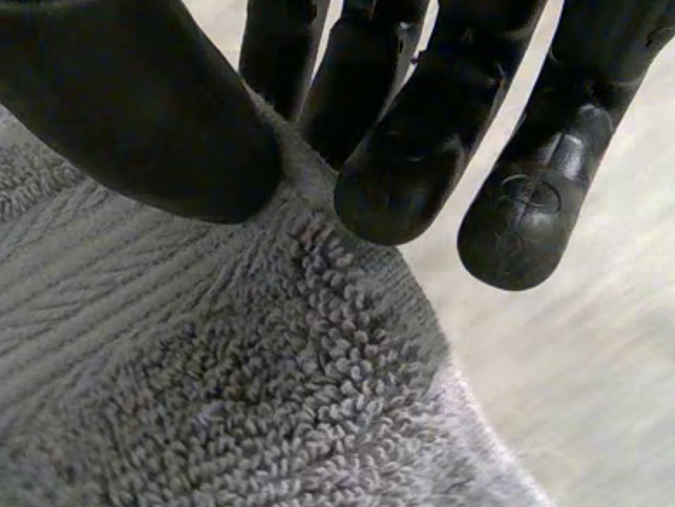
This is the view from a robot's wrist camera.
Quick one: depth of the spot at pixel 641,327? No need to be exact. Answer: about 50 cm
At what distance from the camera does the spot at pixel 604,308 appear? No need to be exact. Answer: about 51 cm
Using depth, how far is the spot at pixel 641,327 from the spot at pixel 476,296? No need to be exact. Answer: about 12 cm
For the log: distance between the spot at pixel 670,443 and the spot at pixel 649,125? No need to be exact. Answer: about 24 cm
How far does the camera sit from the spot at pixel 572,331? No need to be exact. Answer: about 51 cm
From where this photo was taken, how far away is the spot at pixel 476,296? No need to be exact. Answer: about 52 cm
